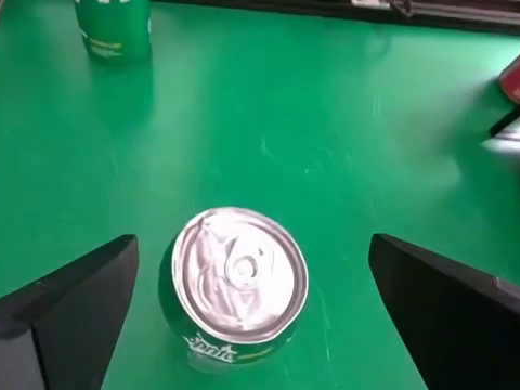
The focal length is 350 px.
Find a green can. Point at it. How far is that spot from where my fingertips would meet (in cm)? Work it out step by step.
Where the fingertips would meet: at (262, 251), depth ≈ 10.9 cm
Green can: at (241, 274), depth ≈ 13.4 cm
Forward = object depth - fingertip depth = 13.4 - 10.9 = 2.5 cm
Right of the fingertips ≈ -0.6 cm
Down from the fingertips ≈ 1.3 cm
Straight-line distance = √(forward² + right² + down²) = √(2.5² + (-0.6)² + 1.3²) = 2.9 cm
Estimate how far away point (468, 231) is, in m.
0.31
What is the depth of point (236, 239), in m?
0.14
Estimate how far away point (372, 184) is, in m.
0.32
